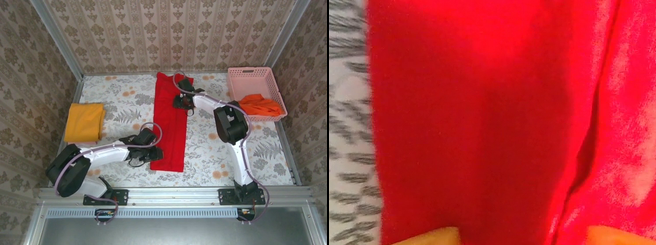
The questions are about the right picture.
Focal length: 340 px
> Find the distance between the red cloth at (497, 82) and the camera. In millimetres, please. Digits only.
86
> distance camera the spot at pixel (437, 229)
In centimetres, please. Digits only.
9
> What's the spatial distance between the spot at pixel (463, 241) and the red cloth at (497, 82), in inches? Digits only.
2
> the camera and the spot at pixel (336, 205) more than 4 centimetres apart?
Yes
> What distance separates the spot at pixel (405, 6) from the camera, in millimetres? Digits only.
75
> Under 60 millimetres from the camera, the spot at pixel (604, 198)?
No
